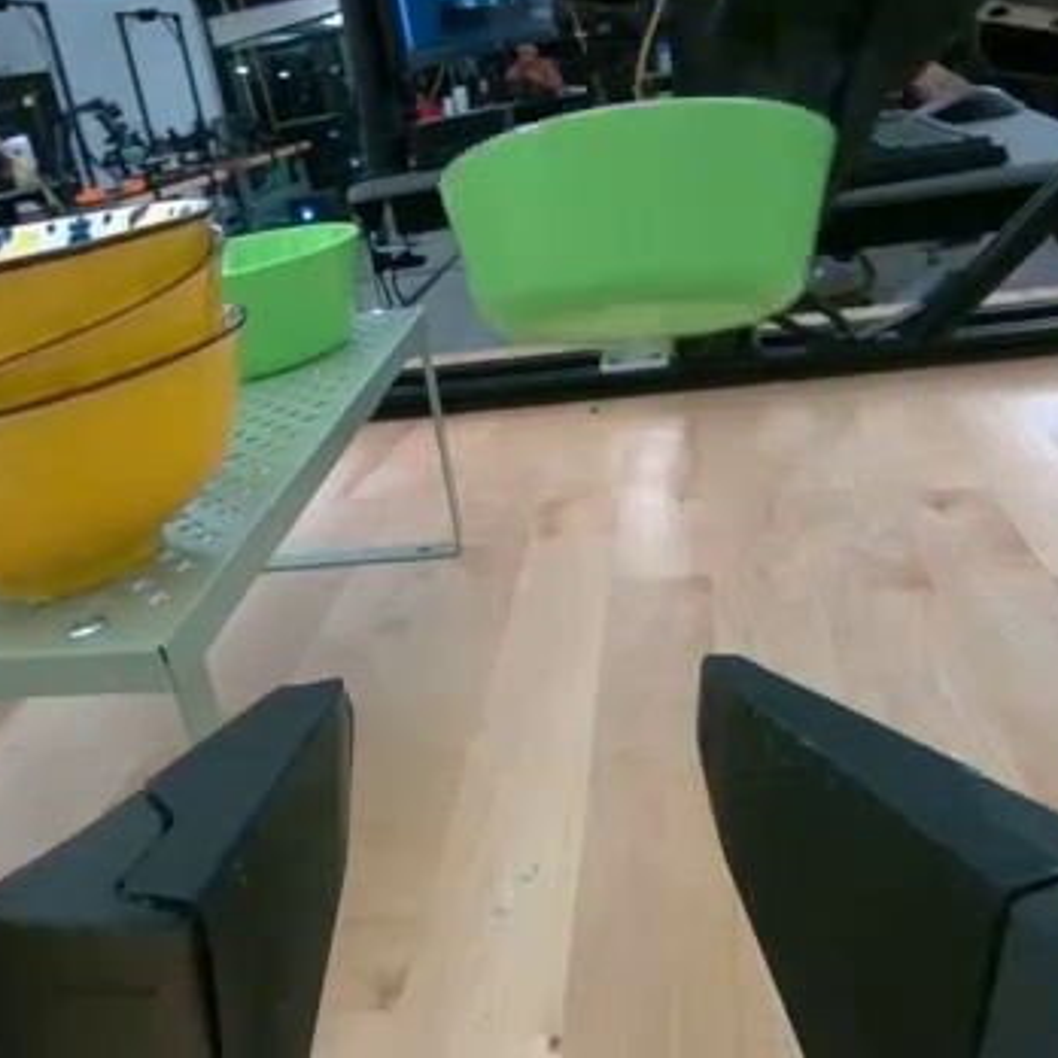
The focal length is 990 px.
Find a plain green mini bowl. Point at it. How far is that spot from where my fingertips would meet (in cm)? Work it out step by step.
Where the fingertips would meet: at (515, 693), depth: about 11.0 cm
Plain green mini bowl: at (636, 208), depth: about 26.2 cm
Forward = object depth - fingertip depth = 26.2 - 11.0 = 15.2 cm
Right of the fingertips: about 4.7 cm
Down from the fingertips: about -10.3 cm
Total distance = sqrt(forward^2 + right^2 + down^2) = sqrt(15.2^2 + 4.7^2 + (-10.3)^2) = 19.0 cm
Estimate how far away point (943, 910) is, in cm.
6.3
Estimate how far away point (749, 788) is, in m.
0.091
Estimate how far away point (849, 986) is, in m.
0.076
